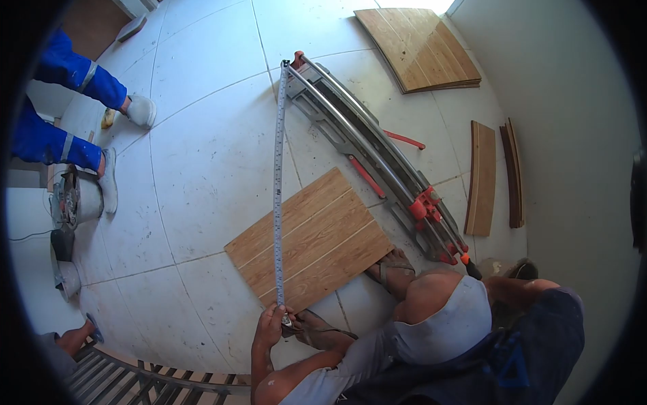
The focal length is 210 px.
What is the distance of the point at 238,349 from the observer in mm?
590

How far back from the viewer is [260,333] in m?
0.419

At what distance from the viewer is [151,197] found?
1.879ft

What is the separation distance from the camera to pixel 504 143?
590 mm

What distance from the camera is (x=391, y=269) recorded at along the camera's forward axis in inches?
21.05

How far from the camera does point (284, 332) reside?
1.474 ft

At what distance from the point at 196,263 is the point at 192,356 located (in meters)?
0.485

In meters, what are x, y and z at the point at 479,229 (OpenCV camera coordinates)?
(0.545, 0.096, 0.582)

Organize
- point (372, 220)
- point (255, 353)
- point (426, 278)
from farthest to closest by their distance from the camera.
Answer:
point (372, 220) > point (255, 353) > point (426, 278)

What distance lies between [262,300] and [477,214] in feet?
2.462

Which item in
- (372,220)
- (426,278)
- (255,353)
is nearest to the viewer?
(426,278)

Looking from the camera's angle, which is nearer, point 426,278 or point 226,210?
point 426,278

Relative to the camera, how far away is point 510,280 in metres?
0.321

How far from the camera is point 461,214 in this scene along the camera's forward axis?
59.0 cm

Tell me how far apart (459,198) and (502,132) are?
1.270 ft

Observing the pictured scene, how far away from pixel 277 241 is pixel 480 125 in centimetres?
79.1

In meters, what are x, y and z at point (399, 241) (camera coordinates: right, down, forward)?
(0.226, 0.118, 0.592)

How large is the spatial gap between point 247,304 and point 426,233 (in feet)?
1.946

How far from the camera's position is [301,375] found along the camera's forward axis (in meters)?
0.248

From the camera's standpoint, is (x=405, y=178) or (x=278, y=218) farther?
(x=405, y=178)

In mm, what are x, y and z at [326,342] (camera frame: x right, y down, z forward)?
(5, 408, 515)

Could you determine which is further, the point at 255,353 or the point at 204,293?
the point at 204,293

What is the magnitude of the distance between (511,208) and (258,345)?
3.220 feet
